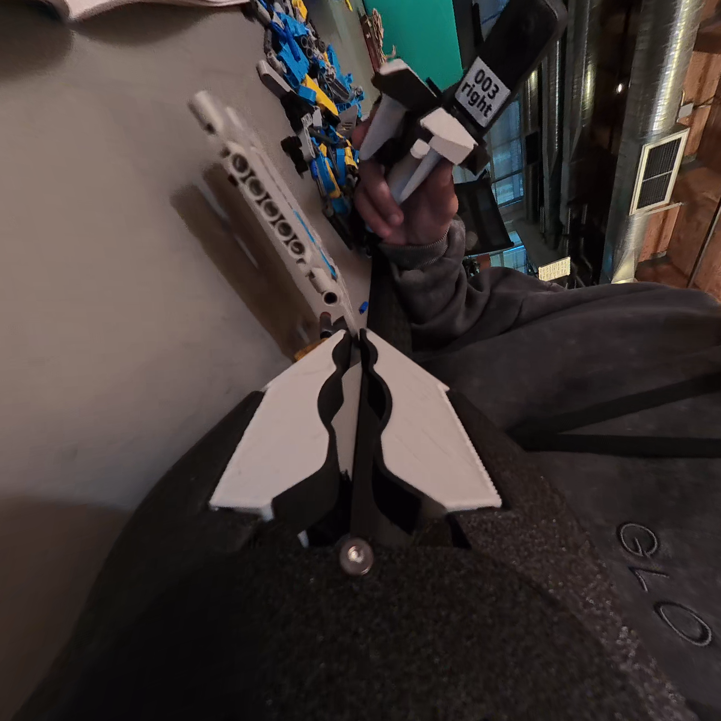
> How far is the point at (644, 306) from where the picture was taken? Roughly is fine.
0.34 m
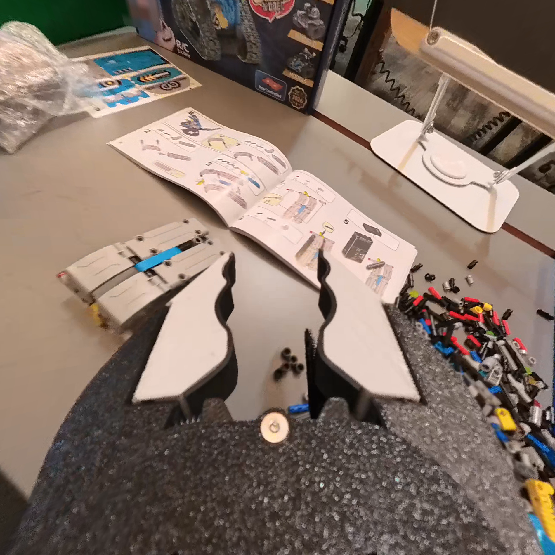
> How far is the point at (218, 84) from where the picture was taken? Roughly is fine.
0.37 m
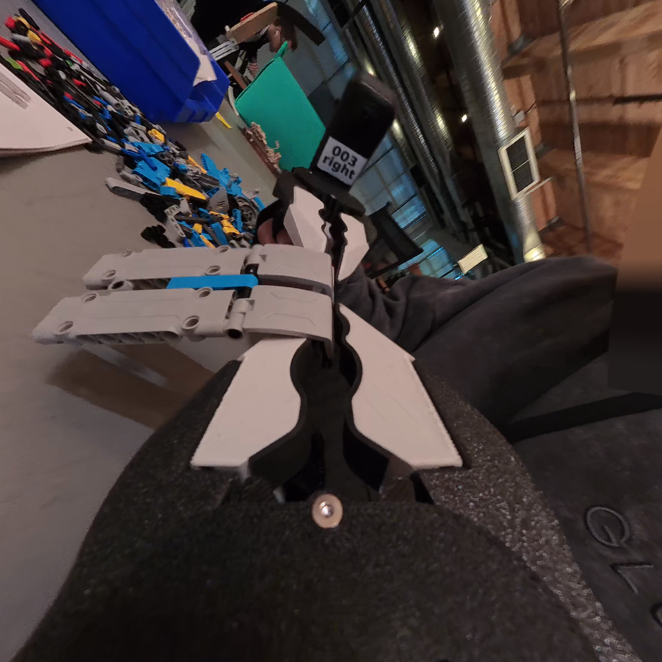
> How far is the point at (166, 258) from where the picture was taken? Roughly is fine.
0.13 m
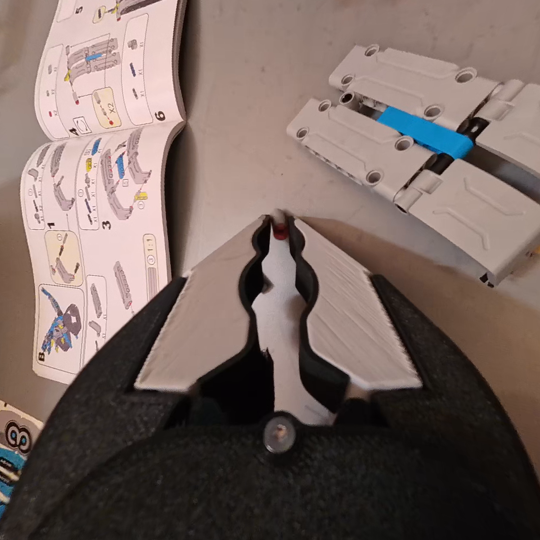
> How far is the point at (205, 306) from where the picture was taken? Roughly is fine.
0.09 m
